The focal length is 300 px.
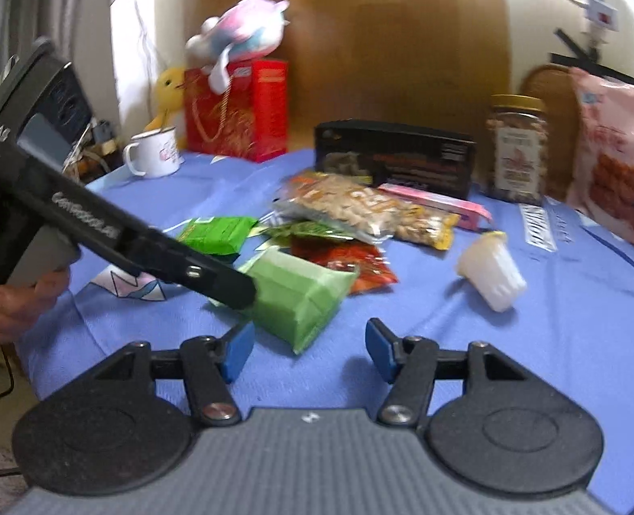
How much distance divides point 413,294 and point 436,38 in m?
0.44

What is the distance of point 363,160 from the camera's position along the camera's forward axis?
1.113 ft

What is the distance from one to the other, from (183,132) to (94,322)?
0.54 m

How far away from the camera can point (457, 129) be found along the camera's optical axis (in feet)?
1.46

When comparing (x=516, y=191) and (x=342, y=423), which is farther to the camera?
(x=516, y=191)

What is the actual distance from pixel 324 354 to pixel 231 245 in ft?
0.41

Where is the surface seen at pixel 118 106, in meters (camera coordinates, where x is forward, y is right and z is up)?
(0.631, -0.552, 0.423)

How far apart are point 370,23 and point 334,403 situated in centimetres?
56.0

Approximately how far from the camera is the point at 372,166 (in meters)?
0.34

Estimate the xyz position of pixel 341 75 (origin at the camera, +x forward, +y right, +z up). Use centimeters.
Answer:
(49.3, 4.8, 34.0)

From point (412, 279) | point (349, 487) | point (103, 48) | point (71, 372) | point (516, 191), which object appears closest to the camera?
point (349, 487)

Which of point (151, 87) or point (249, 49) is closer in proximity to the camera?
point (249, 49)

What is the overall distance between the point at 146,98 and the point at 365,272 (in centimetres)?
87.3

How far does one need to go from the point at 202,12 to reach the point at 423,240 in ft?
2.46

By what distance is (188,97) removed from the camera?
1.754ft

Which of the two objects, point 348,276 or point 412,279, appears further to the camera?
point 412,279

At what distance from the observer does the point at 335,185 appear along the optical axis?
11.54 inches

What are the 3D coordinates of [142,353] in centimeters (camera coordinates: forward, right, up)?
(7.7, -5.3, -2.9)

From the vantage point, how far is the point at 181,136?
59.4 centimetres

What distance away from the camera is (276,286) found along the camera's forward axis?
6.94 inches

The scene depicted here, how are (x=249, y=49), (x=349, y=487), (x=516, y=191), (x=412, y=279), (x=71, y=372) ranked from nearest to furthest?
(x=349, y=487) → (x=71, y=372) → (x=412, y=279) → (x=516, y=191) → (x=249, y=49)

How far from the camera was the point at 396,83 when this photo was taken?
45.3 cm

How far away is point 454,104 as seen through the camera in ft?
1.39
